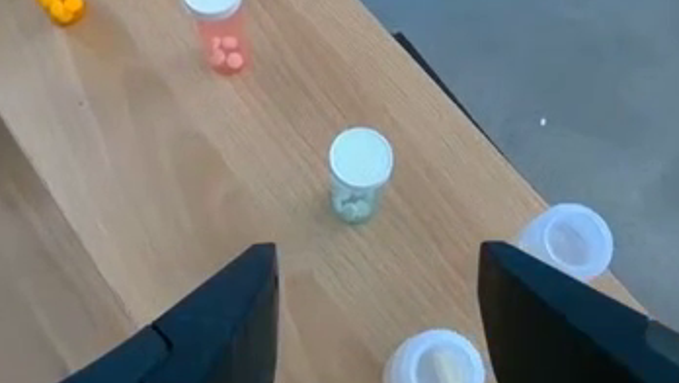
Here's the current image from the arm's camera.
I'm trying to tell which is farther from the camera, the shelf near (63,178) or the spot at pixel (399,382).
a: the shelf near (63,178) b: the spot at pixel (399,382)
a: the shelf near (63,178)
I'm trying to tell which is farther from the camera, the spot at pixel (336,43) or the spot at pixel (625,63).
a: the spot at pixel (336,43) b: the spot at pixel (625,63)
b: the spot at pixel (625,63)
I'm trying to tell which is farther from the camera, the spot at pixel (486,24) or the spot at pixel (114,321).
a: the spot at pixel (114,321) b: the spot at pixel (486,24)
b: the spot at pixel (486,24)
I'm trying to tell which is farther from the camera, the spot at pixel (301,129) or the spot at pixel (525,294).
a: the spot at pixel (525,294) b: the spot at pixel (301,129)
b: the spot at pixel (301,129)
